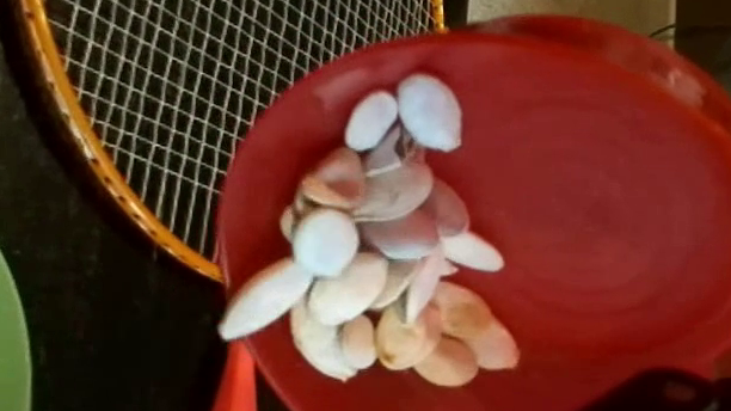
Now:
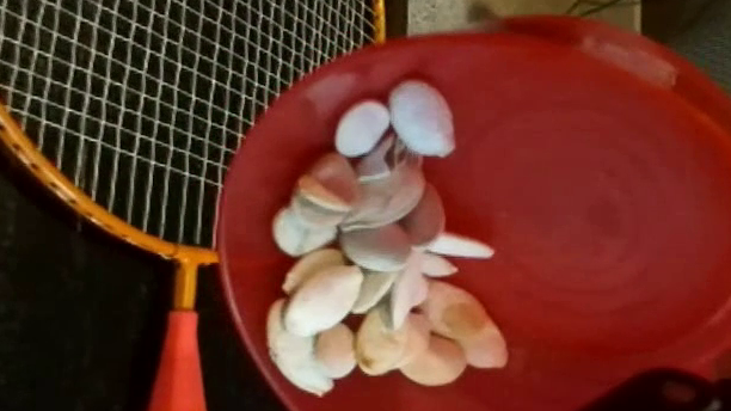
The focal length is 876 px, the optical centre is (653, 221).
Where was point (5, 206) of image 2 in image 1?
[91, 235]
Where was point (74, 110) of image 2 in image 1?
[158, 144]
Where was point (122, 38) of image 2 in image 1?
[206, 76]
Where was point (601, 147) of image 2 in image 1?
moved
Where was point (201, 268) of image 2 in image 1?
hidden
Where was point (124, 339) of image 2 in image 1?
[187, 366]
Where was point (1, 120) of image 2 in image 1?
[95, 153]
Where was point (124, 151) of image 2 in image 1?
[200, 184]
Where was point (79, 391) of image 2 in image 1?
out of view
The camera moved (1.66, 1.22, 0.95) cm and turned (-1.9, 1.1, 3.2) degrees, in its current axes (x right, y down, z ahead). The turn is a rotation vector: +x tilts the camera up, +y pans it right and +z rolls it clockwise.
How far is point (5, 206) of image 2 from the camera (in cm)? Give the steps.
Match in image 1: (91, 235)
Lens distortion: small
With the camera's turn undone = (91, 235) rotated by (1.9, -1.1, -3.2) degrees = (68, 238)
Parallax in x = 68 - 5 = 63 px
Pixels from centre = 68 - 653 = -585 px
Depth = (focal length * move right - pixels from centre * move ahead) / parallax = (876 * 1.66 - (-585) * 0.95) / 63 = (1454.16 - (-555.75)) / 63 = 2009.91 / 63 = 31.9 cm
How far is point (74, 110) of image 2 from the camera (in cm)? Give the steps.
Match in image 1: (158, 144)
Lens distortion: small
With the camera's turn undone = (158, 144) rotated by (1.9, -1.1, -3.2) degrees = (130, 142)
Parallax in x = 130 - 74 = 56 px
Pixels from centre = 130 - 653 = -523 px
Depth = (focal length * move right - pixels from centre * move ahead) / parallax = (876 * 1.66 - (-523) * 0.95) / 56 = (1454.16 - (-496.85)) / 56 = 1951.01 / 56 = 34.8 cm
